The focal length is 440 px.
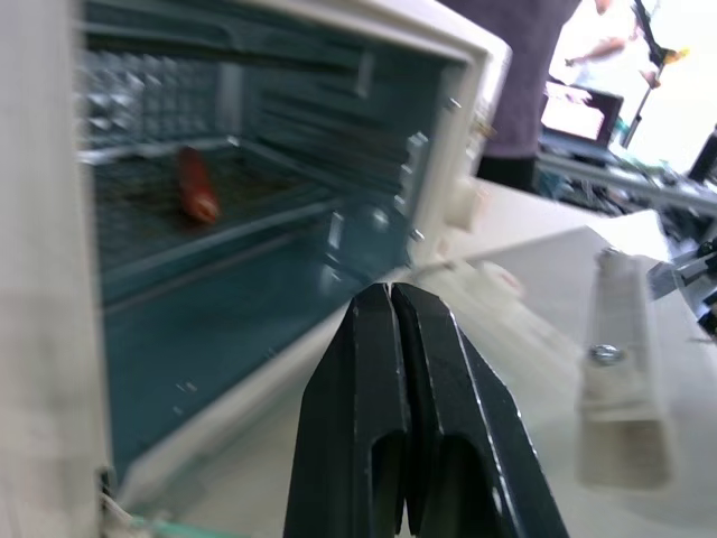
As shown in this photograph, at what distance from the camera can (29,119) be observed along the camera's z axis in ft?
0.291

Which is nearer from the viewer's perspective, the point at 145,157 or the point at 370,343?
the point at 370,343

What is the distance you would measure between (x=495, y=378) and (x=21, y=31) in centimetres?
10.6

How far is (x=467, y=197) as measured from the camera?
1.194ft

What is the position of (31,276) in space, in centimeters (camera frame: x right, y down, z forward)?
(-7.5, 0.1, 10.0)

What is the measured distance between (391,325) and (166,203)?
1.087ft

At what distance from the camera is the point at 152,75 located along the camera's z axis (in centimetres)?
35.4

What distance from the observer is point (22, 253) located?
0.320 feet

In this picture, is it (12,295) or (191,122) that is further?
(191,122)

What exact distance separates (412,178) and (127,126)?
0.771ft

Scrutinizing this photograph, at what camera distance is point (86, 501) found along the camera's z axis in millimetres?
138

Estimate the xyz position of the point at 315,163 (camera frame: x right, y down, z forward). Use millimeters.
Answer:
(-41, -104, 425)

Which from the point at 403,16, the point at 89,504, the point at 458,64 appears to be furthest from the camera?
the point at 458,64

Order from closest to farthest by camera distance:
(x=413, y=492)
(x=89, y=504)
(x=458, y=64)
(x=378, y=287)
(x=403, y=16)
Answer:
1. (x=413, y=492)
2. (x=378, y=287)
3. (x=89, y=504)
4. (x=403, y=16)
5. (x=458, y=64)

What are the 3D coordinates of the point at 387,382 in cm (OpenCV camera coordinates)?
(0.4, 1.6, 6.5)

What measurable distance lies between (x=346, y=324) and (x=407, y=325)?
11mm

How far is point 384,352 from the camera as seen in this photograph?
0.070 meters

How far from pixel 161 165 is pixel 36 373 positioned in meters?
0.323

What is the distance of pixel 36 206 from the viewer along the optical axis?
95mm

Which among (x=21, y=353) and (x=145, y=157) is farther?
(x=145, y=157)

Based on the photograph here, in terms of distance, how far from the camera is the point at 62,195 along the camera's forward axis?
3.86 inches

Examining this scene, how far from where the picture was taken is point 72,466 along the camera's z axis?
12.6 centimetres

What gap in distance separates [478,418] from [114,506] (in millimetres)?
151
